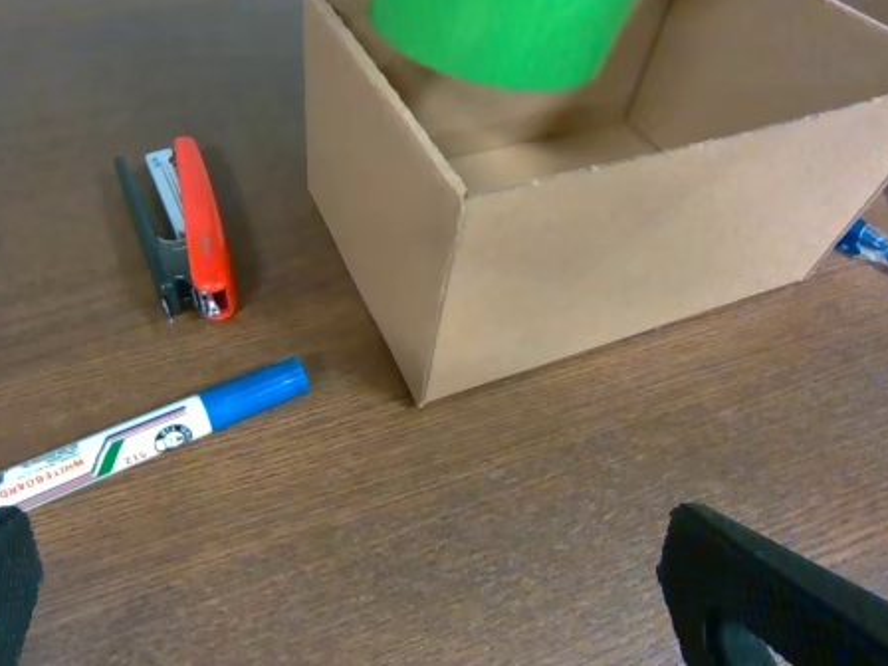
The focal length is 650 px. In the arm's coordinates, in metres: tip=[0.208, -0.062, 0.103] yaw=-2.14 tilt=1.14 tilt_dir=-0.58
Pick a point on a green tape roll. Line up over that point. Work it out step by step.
Green tape roll: pixel (508, 18)
Going straight down, the gripper lands: below the image
Error right in the image ~ 0.044 m
Error up in the image ~ 0.149 m
Image right, in the arm's axes = (cos(yaw), sin(yaw)) = (cos(-2.14), sin(-2.14)) = (-0.539, -0.842)
Image up, in the arm's axes = (-sin(yaw), cos(yaw)) = (0.842, -0.539)
Move = error right * image right + error up * image up = 0.044 * (-0.539, -0.842) + 0.149 * (0.842, -0.539) = (0.102, -0.117) m
New position = tip + move = (0.208, -0.062) + (0.102, -0.117) = (0.310, -0.179) m
Distance to move = sqrt(0.102**2 + (-0.117)**2) = 0.155 m
Lined up before the move (within 0.02 m)? 0.155 >= 0.02, so no
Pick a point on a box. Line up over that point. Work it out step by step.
Box: pixel (552, 221)
Going straight down, the gripper lands: below the image
Error right in the image ~ 0.054 m
Error up in the image ~ 0.097 m
Image right, in the arm's axes = (cos(yaw), sin(yaw)) = (cos(-2.14), sin(-2.14)) = (-0.539, -0.842)
Image up, in the arm's axes = (-sin(yaw), cos(yaw)) = (0.842, -0.539)
Move = error right * image right + error up * image up = 0.054 * (-0.539, -0.842) + 0.097 * (0.842, -0.539) = (0.053, -0.098) m
New position = tip + move = (0.208, -0.062) + (0.053, -0.098) = (0.261, -0.160) m
Distance to move = sqrt(0.053**2 + (-0.098)**2) = 0.111 m
Lined up before the move (within 0.02 m)? 0.111 >= 0.02, so no
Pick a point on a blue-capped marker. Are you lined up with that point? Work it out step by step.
Blue-capped marker: pixel (115, 448)
Going straight down, the gripper lands: below the image
Error right in the image ~ -0.077 m
Error up in the image ~ 0.065 m
Image right, in the arm's axes = (cos(yaw), sin(yaw)) = (cos(-2.14), sin(-2.14)) = (-0.539, -0.842)
Image up, in the arm's axes = (-sin(yaw), cos(yaw)) = (0.842, -0.539)
Move = error right * image right + error up * image up = -0.077 * (-0.539, -0.842) + 0.065 * (0.842, -0.539) = (0.096, 0.030) m
New position = tip + move = (0.208, -0.062) + (0.096, 0.030) = (0.304, -0.032) m
Distance to move = sqrt(0.096**2 + 0.030**2) = 0.101 m
Lined up (within 0.02 m)? 0.101 >= 0.02, so no
